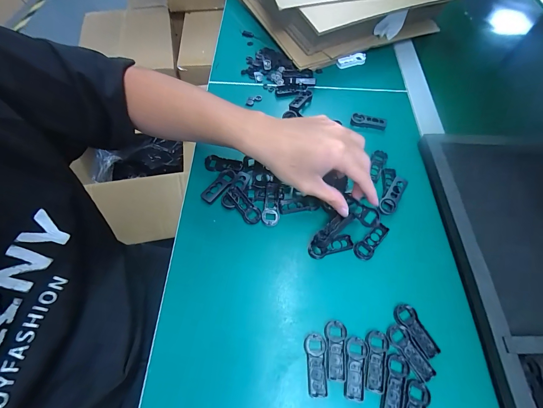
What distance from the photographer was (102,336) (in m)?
0.329

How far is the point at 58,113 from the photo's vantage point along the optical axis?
271 mm

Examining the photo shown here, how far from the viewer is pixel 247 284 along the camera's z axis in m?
0.316

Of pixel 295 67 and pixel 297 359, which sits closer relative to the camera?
pixel 297 359

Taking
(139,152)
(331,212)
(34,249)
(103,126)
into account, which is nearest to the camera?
(34,249)

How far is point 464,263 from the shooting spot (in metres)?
0.319

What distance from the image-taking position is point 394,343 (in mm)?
287

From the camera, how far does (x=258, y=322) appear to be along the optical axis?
29.7 centimetres

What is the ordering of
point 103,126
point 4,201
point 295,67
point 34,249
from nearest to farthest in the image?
point 4,201, point 34,249, point 103,126, point 295,67

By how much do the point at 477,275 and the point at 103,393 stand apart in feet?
1.466

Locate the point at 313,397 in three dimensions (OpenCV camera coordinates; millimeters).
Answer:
(41, 188, 266)

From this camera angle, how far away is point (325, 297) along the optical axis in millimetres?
313

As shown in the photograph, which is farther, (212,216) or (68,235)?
(212,216)

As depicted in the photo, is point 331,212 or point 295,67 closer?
point 331,212

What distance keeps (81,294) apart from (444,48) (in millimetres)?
931

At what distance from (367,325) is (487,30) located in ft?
2.613

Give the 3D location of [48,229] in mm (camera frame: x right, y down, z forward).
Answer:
(-211, 24, 259)

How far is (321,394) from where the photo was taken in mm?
266

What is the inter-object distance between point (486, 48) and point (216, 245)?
0.849m

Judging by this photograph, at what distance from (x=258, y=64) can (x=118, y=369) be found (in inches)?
20.00

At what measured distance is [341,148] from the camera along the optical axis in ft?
0.886

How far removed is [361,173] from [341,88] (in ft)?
0.857

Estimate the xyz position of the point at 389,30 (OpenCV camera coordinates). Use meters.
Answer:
(0.219, -0.320, 0.504)
